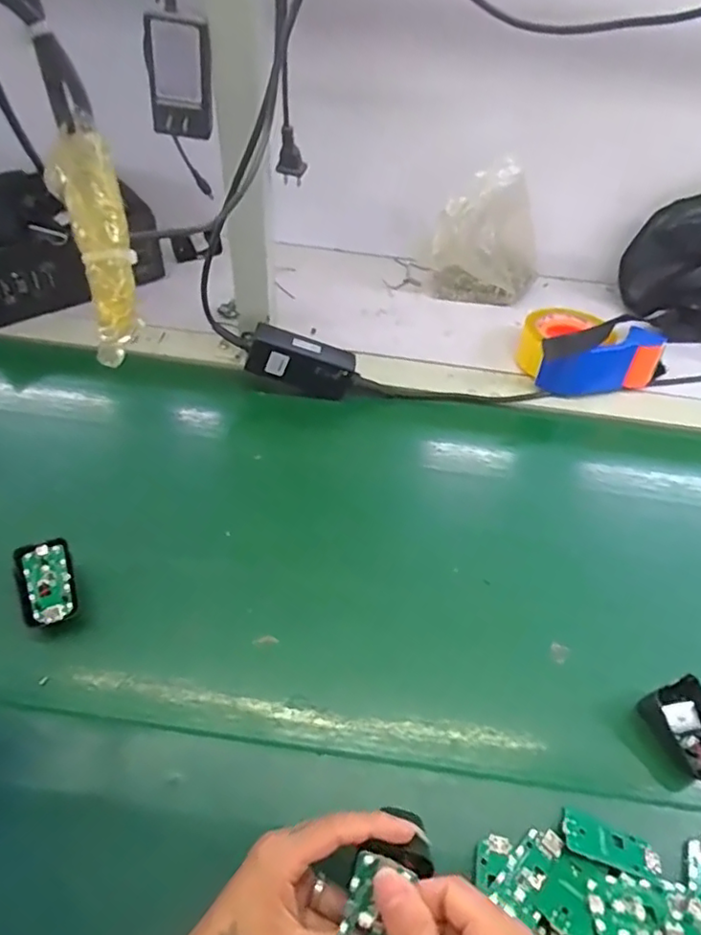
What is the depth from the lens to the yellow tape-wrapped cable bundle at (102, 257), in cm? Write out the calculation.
Edge pixels: (59, 131), (125, 352)
True size across the line of sight ~ 7.6 cm
Size in pixels = sqrt((125 - 59)**2 + (352 - 131)**2) = 231 px
Focal length ~ 590 px
Depth = focal length * true size / size in pixels = 590 * 7.6 / 231 = 19.4 cm
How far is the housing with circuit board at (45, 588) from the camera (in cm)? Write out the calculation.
Edge pixels: (38, 543), (55, 625)
True size across the line of sight ~ 6.8 cm
Size in pixels = sqrt((55 - 38)**2 + (625 - 543)**2) = 84 px
Depth = focal length * true size / size in pixels = 590 * 6.8 / 84 = 47.8 cm
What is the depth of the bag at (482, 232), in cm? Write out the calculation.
Edge pixels: (504, 159), (503, 306)
True size across the line of sight ~ 19.0 cm
Size in pixels = sqrt((504 - 503)**2 + (306 - 159)**2) = 147 px
Depth = focal length * true size / size in pixels = 590 * 19.0 / 147 = 76.3 cm
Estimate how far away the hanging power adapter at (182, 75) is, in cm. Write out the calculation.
Edge pixels: (175, 12), (179, 137)
True size across the line of sight ~ 10.2 cm
Size in pixels = sqrt((179 - 175)**2 + (137 - 12)**2) = 125 px
Depth = focal length * true size / size in pixels = 590 * 10.2 / 125 = 48.1 cm
